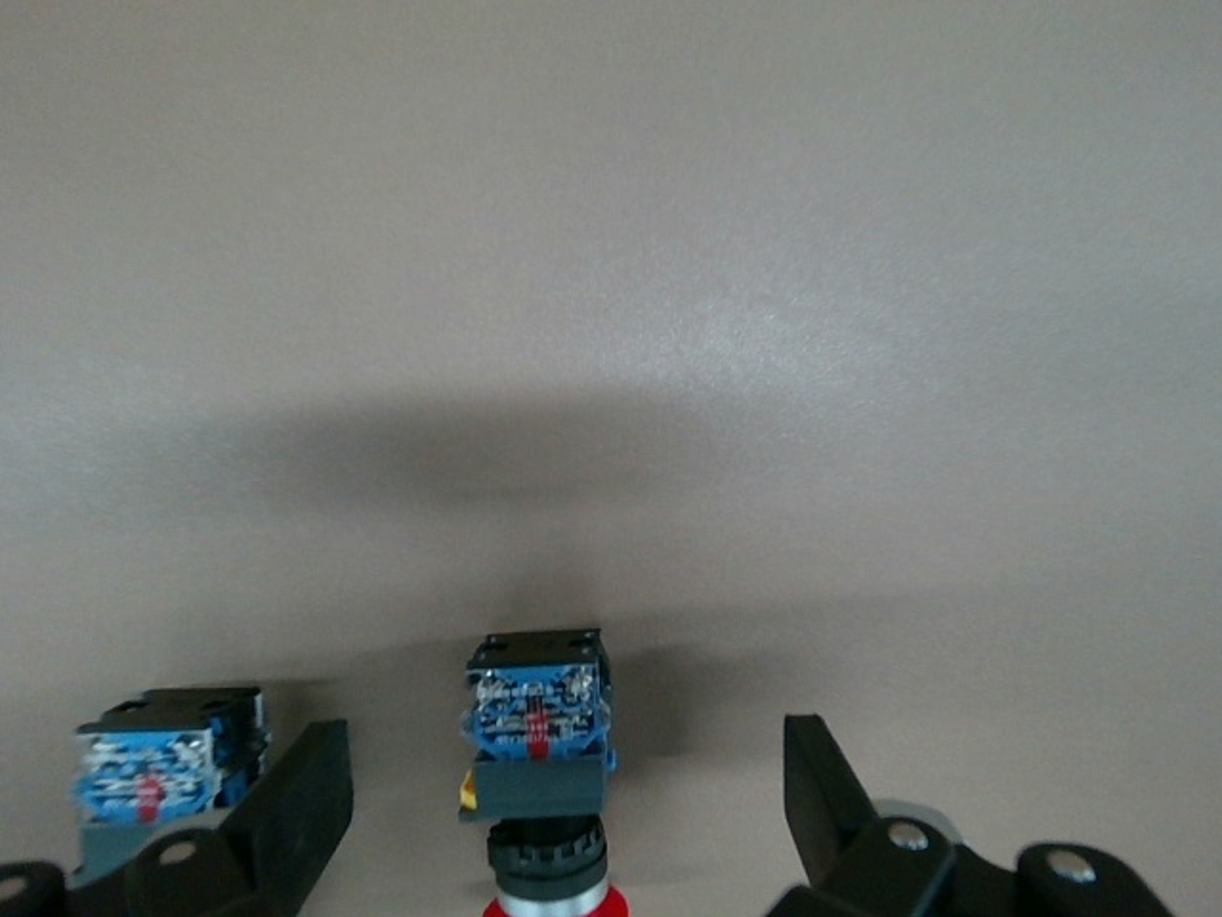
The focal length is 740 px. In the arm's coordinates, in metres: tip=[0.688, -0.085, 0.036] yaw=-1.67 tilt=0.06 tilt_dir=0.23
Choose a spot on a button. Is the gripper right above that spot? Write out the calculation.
Button: pixel (545, 765)
Spot straight below the gripper: (572, 695)
Error right in the image ≈ -0.007 m
Error up in the image ≈ -0.018 m
Image right, in the arm's axes = (cos(yaw), sin(yaw)) = (cos(-1.67), sin(-1.67)) = (-0.099, -0.995)
Image up, in the arm's axes = (-sin(yaw), cos(yaw)) = (0.995, -0.099)
Move = error right * image right + error up * image up = -0.007 * (-0.099, -0.995) + (-0.018) * (0.995, -0.099) = (-0.017, 0.009) m
New position = tip + move = (0.688, -0.085) + (-0.017, 0.009) = (0.671, -0.076) m
Distance to move = sqrt((-0.017)^2 + 0.009^2) = 0.019 m
Lined up (within 0.02 m)? 0.019 < 0.02, so yes
